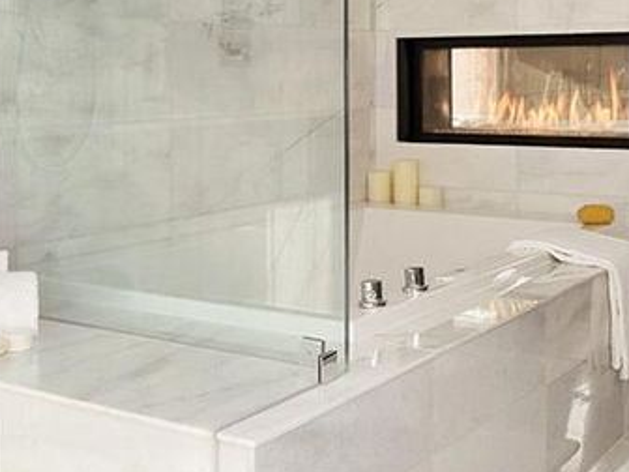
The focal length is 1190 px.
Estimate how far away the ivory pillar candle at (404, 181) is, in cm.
443.8
